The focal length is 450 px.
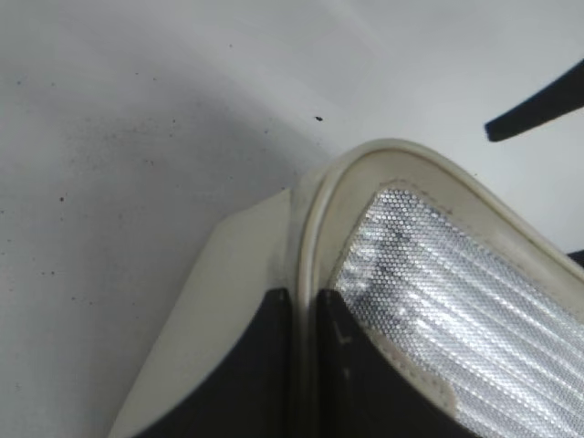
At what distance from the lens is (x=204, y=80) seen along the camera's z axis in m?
0.247

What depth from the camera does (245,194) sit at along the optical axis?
25.0cm

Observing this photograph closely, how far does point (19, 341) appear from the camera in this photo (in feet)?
0.701

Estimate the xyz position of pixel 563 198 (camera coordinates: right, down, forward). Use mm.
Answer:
(194, -4, 324)

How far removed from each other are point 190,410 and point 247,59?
0.220 meters

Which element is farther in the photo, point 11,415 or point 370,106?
point 370,106

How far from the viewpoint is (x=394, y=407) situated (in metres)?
0.069

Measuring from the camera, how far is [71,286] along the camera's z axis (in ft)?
0.726

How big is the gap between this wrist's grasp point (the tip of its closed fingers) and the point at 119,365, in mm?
145

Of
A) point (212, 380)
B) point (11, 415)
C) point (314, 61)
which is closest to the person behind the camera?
point (212, 380)

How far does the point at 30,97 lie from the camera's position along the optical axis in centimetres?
21.9

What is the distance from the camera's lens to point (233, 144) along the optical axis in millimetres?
250

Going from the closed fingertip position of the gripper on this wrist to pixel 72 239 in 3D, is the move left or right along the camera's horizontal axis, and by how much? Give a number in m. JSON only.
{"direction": "left", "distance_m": 0.110}

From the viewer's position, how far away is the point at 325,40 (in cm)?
27.3

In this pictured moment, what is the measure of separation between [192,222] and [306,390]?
0.500ft

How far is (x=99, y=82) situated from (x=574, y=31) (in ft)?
1.107

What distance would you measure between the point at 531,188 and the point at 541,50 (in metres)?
0.102

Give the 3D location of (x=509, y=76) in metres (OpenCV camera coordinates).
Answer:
(0.152, -0.090, 0.318)

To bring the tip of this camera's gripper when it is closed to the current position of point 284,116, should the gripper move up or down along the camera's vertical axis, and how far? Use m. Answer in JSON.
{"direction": "up", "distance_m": 0.083}

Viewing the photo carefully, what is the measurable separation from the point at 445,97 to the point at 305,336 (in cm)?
23.8

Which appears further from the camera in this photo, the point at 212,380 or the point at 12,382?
the point at 12,382

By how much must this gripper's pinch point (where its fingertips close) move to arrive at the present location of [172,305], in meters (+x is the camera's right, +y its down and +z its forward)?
(-0.064, 0.021, 0.113)

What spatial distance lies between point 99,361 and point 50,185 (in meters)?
0.089

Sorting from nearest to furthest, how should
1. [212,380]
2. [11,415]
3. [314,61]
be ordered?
[212,380]
[11,415]
[314,61]

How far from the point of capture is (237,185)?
0.249 m

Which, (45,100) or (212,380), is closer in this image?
(212,380)

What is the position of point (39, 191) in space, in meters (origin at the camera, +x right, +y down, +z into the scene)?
(-0.122, -0.006, 0.218)
